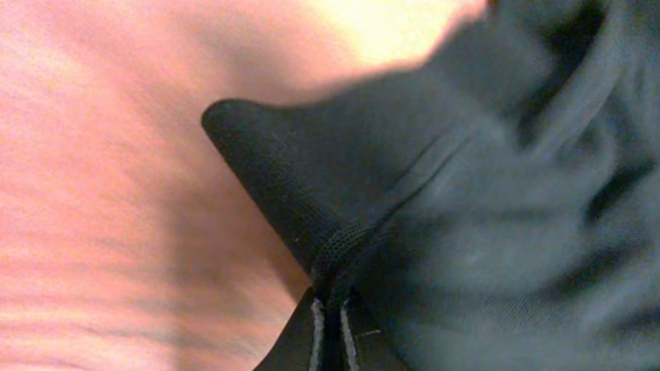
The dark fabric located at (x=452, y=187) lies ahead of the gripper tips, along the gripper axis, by 8.9 centimeters.
